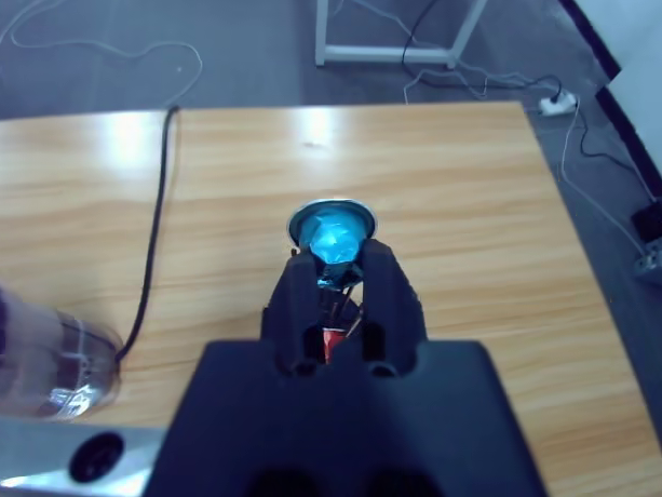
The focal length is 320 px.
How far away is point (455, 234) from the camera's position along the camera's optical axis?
0.45 m

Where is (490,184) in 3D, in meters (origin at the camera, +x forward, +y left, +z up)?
(0.493, -0.247, 0.099)

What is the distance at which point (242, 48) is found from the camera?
170.2 cm

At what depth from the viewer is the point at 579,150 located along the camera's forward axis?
1612 millimetres

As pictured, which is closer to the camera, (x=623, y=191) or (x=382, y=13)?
(x=623, y=191)

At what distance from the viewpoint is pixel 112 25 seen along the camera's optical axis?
66.68 inches

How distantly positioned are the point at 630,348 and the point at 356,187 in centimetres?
144.0

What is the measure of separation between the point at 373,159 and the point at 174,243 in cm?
30.3

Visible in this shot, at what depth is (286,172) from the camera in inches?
18.56

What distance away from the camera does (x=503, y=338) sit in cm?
39.5

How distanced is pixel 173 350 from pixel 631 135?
7.422 feet

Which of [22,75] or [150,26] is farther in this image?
[150,26]

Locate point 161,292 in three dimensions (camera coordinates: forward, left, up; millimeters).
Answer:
(387, 202, -52)

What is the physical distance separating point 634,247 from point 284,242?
68.56 inches

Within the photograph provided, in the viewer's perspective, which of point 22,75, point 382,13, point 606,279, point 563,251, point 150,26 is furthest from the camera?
point 382,13

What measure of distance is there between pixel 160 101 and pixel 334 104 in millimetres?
792

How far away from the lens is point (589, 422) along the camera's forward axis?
358mm

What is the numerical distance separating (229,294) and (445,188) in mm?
343

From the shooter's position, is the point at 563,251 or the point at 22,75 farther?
the point at 22,75

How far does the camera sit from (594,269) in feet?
4.36

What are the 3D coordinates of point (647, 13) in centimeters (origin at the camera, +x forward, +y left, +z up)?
(152.6, -160.4, 120.0)

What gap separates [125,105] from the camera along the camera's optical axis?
1482 mm

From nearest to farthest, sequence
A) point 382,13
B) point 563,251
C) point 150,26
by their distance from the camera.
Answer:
point 563,251 < point 150,26 < point 382,13
